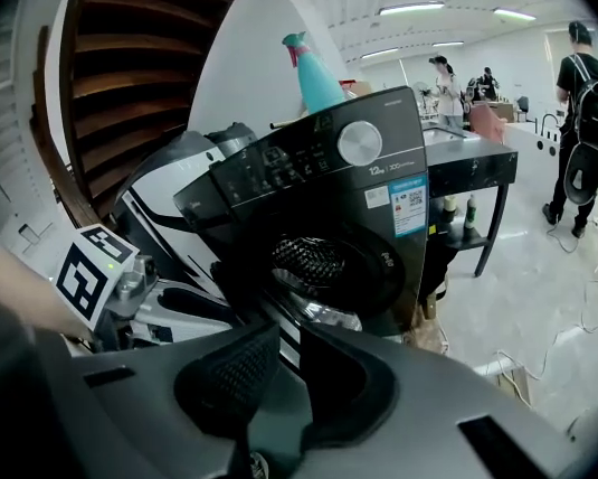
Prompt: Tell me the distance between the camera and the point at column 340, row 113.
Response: 8.2 inches

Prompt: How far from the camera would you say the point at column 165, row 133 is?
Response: 22.6 inches

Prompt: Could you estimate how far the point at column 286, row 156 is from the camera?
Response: 10.3 inches

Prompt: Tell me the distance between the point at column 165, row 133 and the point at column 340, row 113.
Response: 32.6 inches

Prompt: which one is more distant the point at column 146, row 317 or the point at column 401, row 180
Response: The point at column 401, row 180

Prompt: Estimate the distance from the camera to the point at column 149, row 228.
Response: 25.5 inches

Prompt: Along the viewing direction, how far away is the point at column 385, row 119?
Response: 7.9 inches

